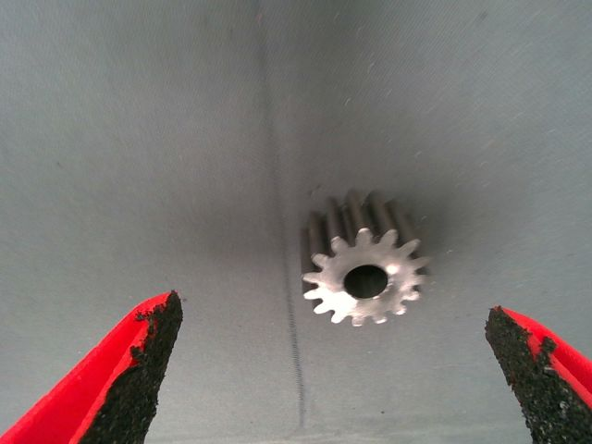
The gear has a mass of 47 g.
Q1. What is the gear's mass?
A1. The gear's mass is 47 g.

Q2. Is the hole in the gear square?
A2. No, the hole in the gear is round.

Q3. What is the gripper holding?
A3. The gripper isn't holding anything.

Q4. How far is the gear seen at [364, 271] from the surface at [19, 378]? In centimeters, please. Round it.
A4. roughly 18 centimeters

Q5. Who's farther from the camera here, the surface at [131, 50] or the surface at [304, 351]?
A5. The surface at [304, 351], it's more distant.

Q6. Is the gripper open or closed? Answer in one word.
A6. Open

